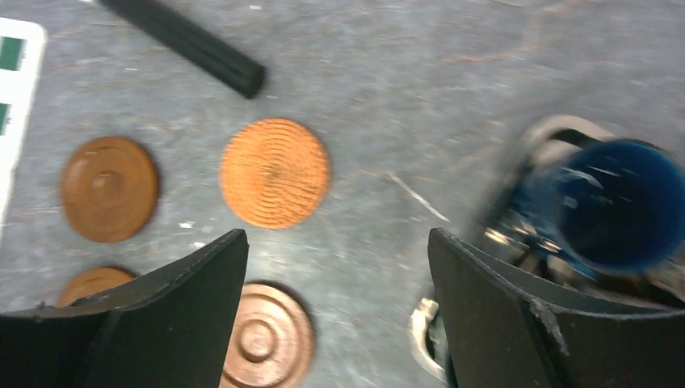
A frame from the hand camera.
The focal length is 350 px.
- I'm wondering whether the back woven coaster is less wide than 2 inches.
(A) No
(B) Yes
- A
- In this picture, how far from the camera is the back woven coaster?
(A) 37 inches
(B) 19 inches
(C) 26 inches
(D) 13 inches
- D
